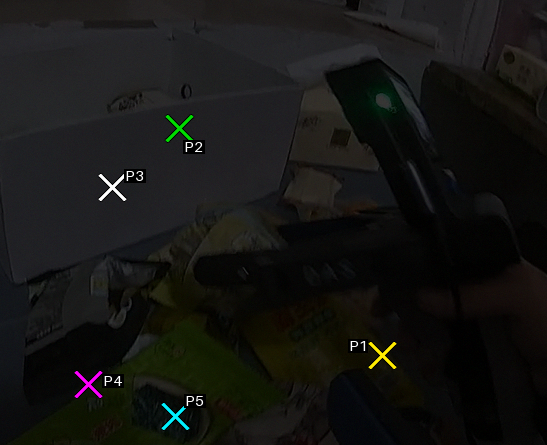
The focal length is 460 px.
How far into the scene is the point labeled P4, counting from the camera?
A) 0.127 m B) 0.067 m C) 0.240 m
C
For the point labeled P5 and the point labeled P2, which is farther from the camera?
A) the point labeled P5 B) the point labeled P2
B
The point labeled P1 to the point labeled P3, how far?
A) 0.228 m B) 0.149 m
A
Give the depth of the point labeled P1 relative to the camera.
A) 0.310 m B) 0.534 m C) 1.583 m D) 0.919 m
A
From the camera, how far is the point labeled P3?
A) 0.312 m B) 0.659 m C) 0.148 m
A
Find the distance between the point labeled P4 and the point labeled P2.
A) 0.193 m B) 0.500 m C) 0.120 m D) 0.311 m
A
